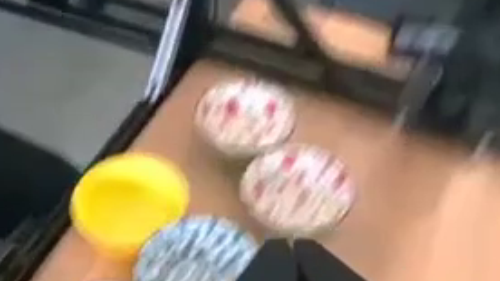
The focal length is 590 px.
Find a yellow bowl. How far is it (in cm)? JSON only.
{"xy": [129, 200], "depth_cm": 67.9}
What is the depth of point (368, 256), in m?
0.674
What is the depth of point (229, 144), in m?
0.749
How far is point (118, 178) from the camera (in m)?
0.677
